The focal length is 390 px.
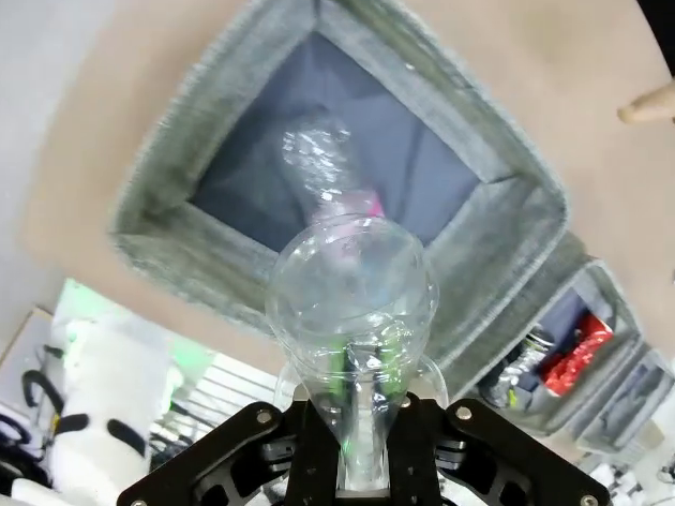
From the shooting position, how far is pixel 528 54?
0.295 m

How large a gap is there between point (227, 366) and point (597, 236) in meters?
0.546

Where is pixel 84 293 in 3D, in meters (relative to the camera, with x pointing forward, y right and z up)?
(0.443, -0.340, -0.053)

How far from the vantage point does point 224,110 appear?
0.858 ft

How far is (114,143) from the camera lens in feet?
0.849

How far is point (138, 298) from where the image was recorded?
32.2cm

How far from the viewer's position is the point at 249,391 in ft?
1.907

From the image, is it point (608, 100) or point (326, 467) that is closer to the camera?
point (326, 467)

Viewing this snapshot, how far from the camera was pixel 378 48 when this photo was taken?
0.257m

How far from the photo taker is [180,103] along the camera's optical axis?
18.8 centimetres

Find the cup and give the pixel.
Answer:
(351, 307)

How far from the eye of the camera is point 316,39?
0.832 ft

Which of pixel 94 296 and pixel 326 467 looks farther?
pixel 94 296

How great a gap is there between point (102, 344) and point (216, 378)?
194 millimetres

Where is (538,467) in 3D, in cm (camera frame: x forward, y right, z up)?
(7.7, 5.0, -5.3)

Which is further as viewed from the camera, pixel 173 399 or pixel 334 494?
pixel 173 399

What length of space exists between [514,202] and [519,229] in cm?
2.9

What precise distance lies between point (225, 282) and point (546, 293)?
0.283 meters
